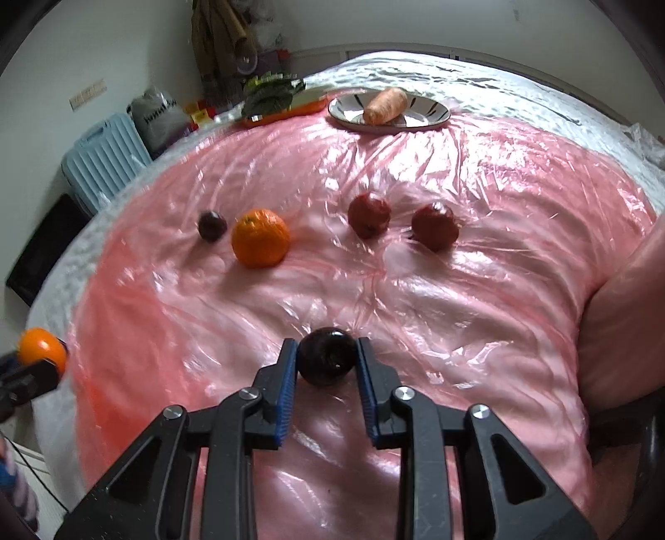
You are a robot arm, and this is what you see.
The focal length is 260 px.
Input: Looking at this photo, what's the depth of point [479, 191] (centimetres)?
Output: 18
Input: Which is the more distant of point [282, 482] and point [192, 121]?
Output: point [192, 121]
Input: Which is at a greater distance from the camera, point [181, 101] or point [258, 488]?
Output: point [181, 101]
